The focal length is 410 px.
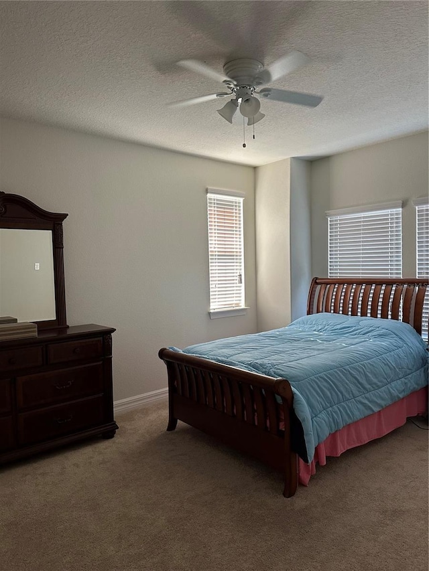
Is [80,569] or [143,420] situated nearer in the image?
[80,569]

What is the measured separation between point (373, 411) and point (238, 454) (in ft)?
3.42

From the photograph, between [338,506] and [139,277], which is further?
[139,277]

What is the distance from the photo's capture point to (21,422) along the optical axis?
9.86 feet

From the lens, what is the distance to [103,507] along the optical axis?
2.44m

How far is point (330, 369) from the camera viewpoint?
9.32 ft

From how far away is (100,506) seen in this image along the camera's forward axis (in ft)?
8.06

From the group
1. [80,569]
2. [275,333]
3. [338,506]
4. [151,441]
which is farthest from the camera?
[275,333]

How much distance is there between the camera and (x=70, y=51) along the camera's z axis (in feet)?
7.78

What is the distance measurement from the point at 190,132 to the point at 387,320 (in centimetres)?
255

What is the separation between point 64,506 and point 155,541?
69 cm

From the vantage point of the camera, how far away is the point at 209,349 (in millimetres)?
3391

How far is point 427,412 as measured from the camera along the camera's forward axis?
365 cm

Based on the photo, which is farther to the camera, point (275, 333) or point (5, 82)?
point (275, 333)

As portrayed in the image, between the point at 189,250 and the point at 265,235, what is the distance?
1130 mm

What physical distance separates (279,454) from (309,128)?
9.36 ft

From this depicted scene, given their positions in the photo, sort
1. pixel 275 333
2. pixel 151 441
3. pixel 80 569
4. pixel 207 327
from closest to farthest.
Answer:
pixel 80 569
pixel 151 441
pixel 275 333
pixel 207 327

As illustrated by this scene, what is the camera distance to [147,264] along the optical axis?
4332 mm

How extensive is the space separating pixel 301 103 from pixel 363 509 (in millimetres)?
2489

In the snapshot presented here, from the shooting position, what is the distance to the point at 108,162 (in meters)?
4.03

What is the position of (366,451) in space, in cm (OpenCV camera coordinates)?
(114, 124, 309)

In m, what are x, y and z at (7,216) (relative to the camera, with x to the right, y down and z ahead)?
(-1.67, -0.56, 3.34)

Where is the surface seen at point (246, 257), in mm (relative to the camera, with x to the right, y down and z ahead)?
(411, -363, 5316)
